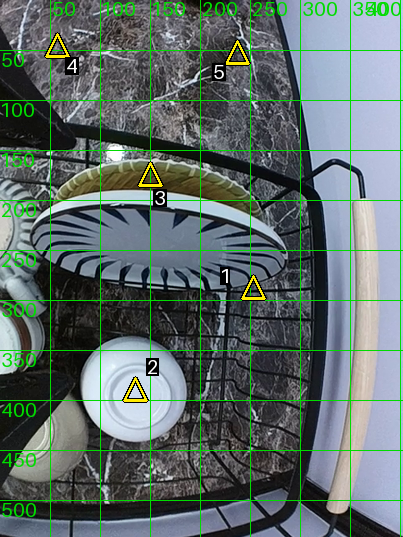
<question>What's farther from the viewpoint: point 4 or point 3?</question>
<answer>Point 4</answer>
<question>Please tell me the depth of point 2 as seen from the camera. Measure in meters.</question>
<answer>0.229 metres</answer>
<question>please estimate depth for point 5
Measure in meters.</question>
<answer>0.429 metres</answer>
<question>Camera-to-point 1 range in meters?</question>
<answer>0.367 metres</answer>
